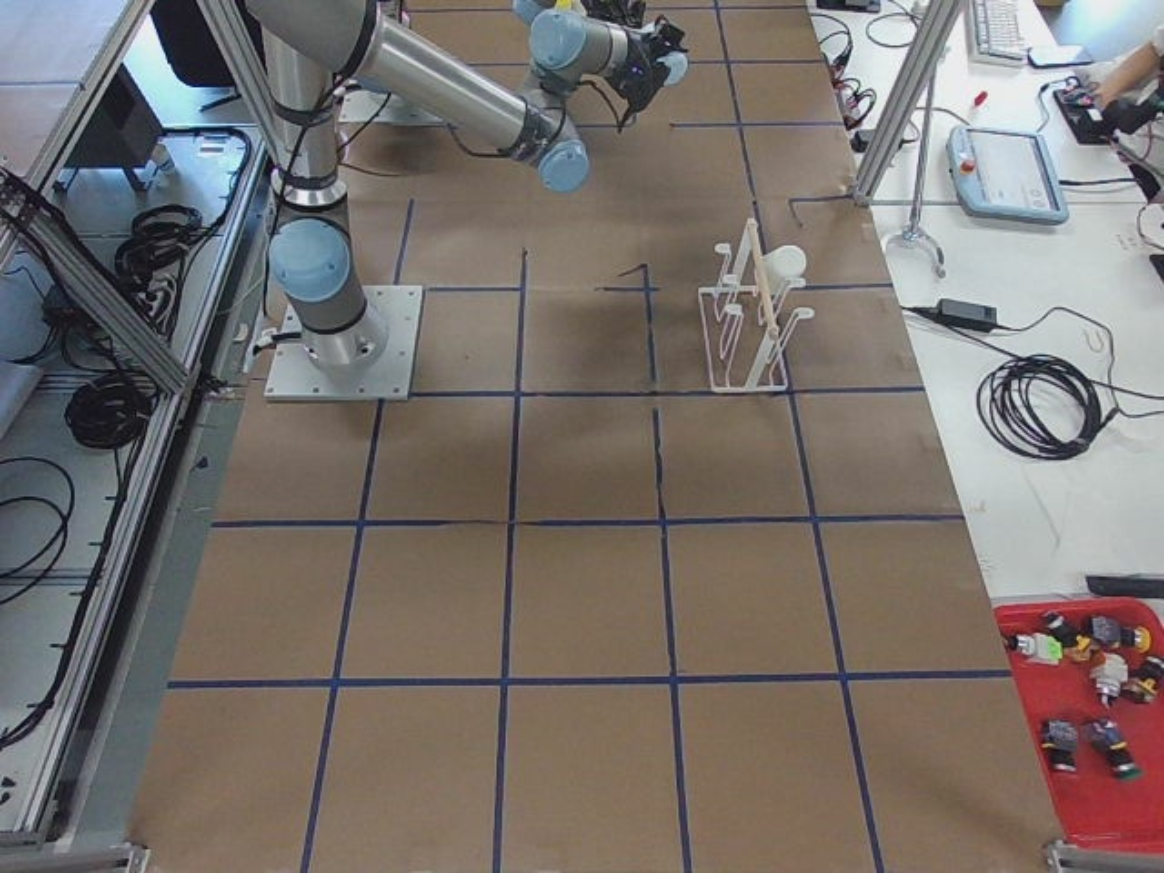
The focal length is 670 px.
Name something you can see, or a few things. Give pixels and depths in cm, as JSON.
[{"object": "white ikea cup", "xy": [784, 266], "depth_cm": 112.6}, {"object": "teach pendant tablet", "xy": [1008, 175], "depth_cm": 152.1}, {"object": "black power adapter", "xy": [981, 317], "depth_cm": 132.4}, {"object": "red parts tray", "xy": [1093, 806], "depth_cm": 91.9}, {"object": "white keyboard", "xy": [993, 37], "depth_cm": 176.2}, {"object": "coiled black cable", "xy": [1044, 404], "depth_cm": 124.4}]
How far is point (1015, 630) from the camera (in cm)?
102.2
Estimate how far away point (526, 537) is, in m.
1.05
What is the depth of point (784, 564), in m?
1.02
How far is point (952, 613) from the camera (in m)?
0.98
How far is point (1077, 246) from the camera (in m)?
1.44
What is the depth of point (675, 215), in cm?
139.4
